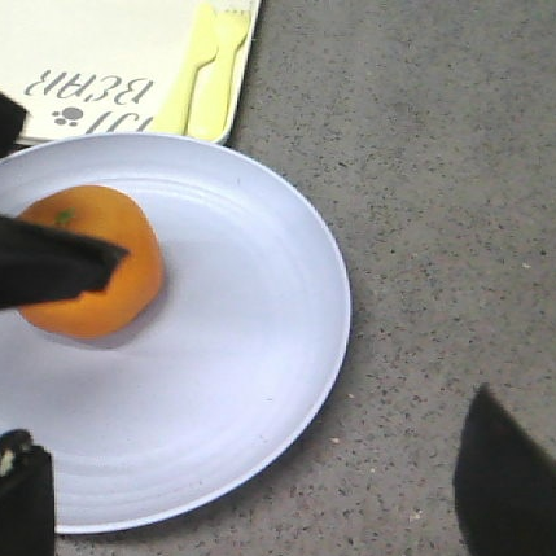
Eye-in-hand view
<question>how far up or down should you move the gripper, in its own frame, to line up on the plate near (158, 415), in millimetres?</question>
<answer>85 down</answer>
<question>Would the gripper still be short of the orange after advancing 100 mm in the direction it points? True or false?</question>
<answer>true</answer>
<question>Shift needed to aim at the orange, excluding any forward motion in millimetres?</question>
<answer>71 left / 5 up</answer>
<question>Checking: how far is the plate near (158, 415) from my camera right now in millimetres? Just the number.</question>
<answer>296</answer>
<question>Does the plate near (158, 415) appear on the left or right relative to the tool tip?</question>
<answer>left</answer>
